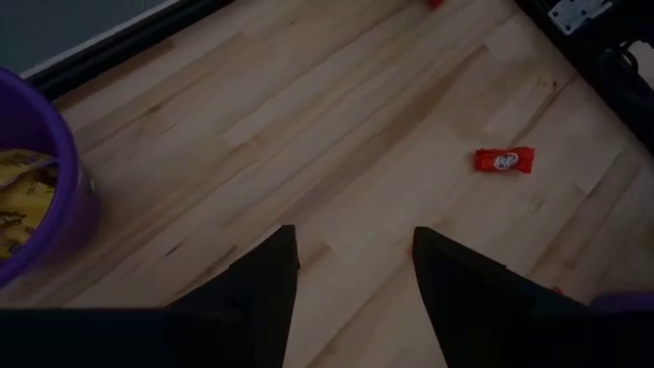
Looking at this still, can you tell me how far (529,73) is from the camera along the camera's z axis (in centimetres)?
52.0

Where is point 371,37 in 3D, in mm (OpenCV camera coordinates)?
(59, -209, 460)

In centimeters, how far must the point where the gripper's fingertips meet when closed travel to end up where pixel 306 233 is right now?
27.3

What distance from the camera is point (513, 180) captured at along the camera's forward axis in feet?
1.53

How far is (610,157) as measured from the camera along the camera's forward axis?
0.52 meters

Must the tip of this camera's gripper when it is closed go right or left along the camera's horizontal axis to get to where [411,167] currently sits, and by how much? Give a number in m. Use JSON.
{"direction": "right", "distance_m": 0.097}

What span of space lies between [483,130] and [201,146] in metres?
0.38

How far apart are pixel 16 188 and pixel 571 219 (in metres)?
0.64

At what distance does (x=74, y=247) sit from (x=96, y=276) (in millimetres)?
34

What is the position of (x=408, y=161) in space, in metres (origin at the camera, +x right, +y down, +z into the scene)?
(0.103, -0.034, 0.431)

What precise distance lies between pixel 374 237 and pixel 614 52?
1.658 feet

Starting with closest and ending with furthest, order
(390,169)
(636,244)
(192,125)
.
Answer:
(192,125) < (390,169) < (636,244)

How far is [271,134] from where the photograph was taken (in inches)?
15.50

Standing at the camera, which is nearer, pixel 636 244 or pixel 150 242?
pixel 150 242

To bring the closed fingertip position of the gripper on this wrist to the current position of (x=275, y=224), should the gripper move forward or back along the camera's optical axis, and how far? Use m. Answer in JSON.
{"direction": "forward", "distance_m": 0.262}

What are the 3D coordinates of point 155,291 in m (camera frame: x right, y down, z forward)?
(-0.173, 0.104, 0.328)

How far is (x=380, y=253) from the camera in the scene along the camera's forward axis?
39.5 cm

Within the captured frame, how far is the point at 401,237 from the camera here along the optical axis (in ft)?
1.33

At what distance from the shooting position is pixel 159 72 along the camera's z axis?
0.38 metres

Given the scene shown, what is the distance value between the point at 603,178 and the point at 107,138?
684 mm

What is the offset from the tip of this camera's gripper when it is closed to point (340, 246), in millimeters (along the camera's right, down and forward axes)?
(3, 50, 275)

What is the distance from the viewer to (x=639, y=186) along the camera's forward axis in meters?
0.53

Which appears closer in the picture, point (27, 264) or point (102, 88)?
point (27, 264)

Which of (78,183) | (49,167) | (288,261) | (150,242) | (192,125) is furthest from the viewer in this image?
(192,125)

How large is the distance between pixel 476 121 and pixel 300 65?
0.26m

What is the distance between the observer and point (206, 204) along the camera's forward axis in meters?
0.36

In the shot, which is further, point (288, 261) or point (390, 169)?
point (390, 169)
